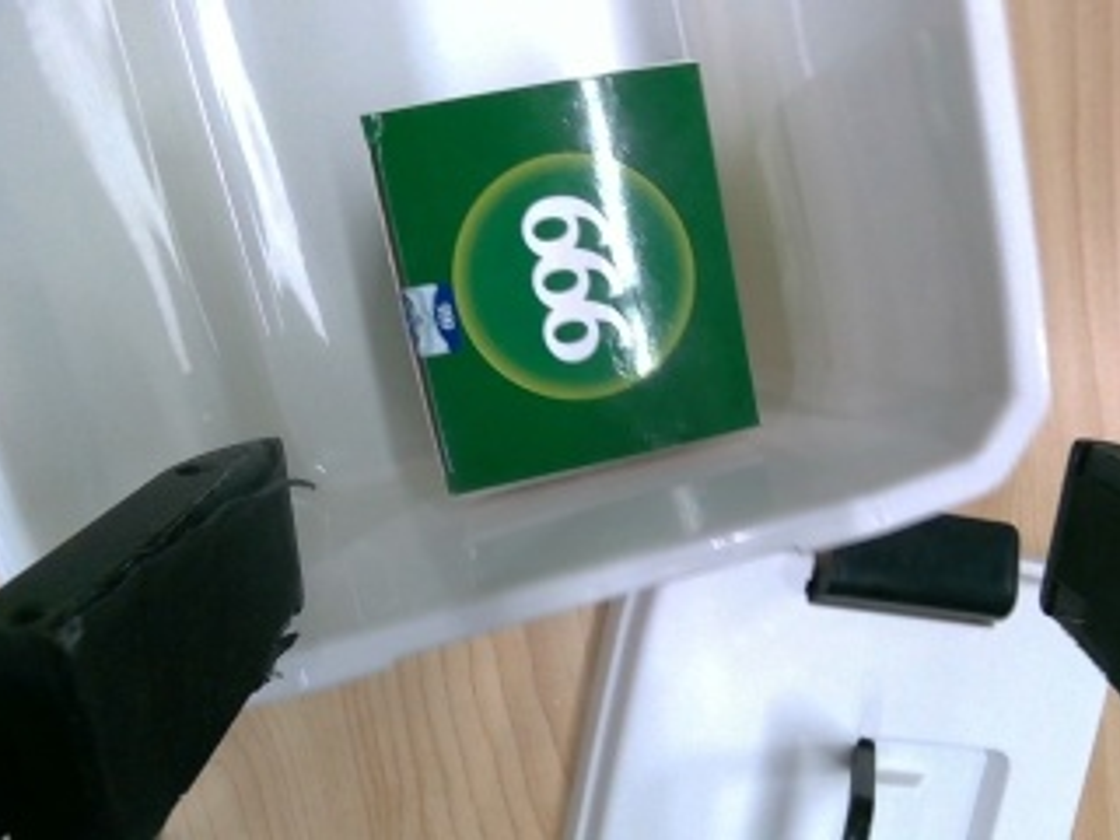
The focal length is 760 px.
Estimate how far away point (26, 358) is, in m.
0.228
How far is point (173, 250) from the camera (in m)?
0.230
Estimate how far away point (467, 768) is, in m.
0.264
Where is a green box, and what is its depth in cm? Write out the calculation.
Pixel: (551, 180)
Opposite edges: (529, 88), (598, 460)
Apparent size = √((598 - 529)² + (460 - 88)²) = 378 px
Actual size ≈ 8.1 cm
Depth = focal length · actual size / apparent size = 760 · 8.1 / 378 = 16.3 cm
